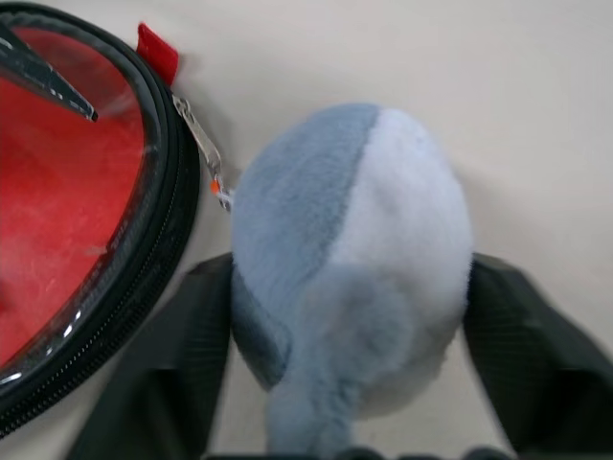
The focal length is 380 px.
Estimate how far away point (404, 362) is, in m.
0.07
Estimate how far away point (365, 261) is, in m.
0.07
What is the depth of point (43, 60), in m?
0.13
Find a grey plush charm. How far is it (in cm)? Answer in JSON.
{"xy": [354, 260], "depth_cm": 7.1}
